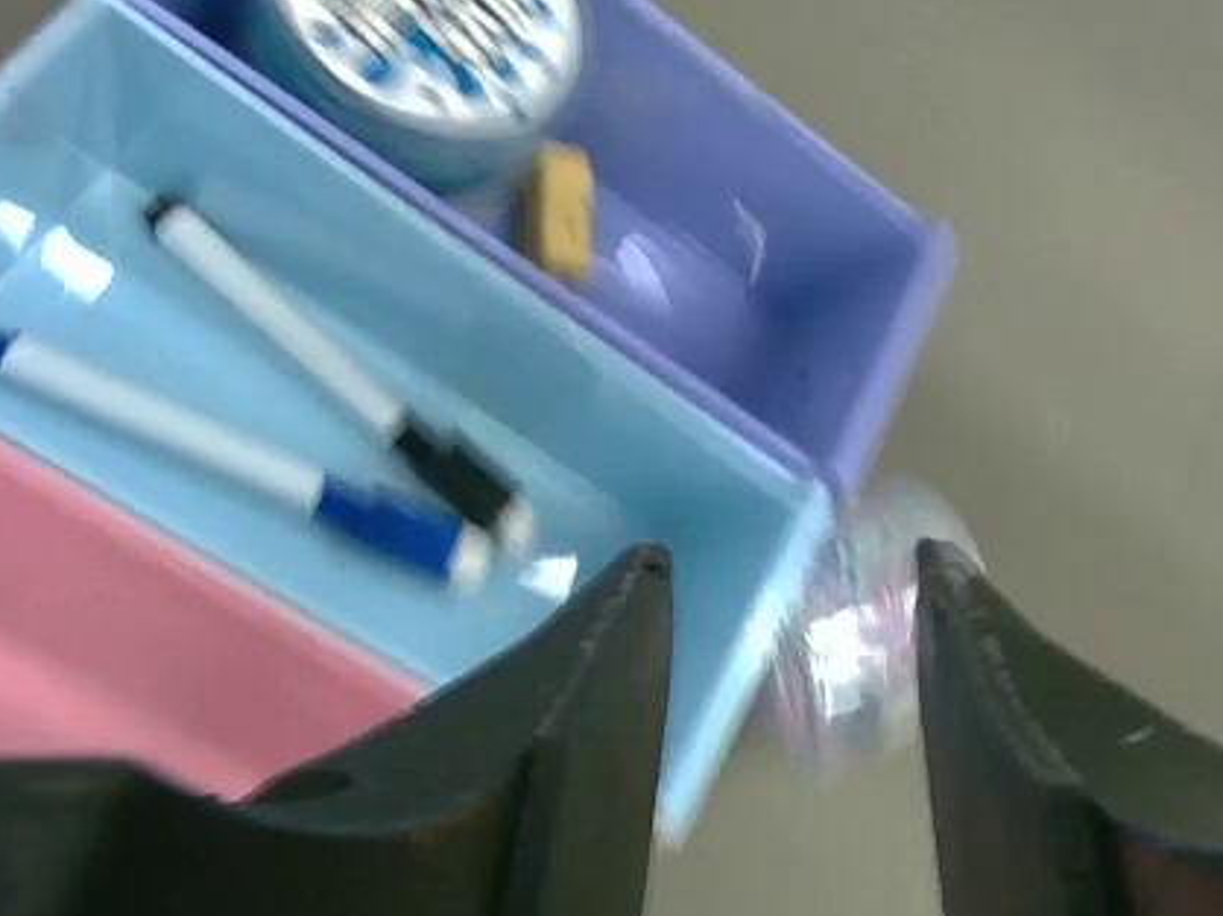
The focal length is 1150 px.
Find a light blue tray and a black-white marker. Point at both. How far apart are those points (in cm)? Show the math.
Light blue tray: at (10, 218), depth ≈ 22.1 cm
Black-white marker: at (446, 463), depth ≈ 26.7 cm
Difference across the image ≈ 8.8 cm
Depth difference = 26.7 − 22.1 = 4.6 cm
Distance = √(difference across the image² + depth difference²) = √(8.8² + 4.6²) = 9.9 cm
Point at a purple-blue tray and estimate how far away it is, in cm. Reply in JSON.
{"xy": [762, 276], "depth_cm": 31.9}
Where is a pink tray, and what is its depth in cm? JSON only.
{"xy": [16, 618], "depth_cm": 22.9}
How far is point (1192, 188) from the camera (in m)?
0.43
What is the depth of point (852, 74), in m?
0.37
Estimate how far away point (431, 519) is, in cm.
26.3
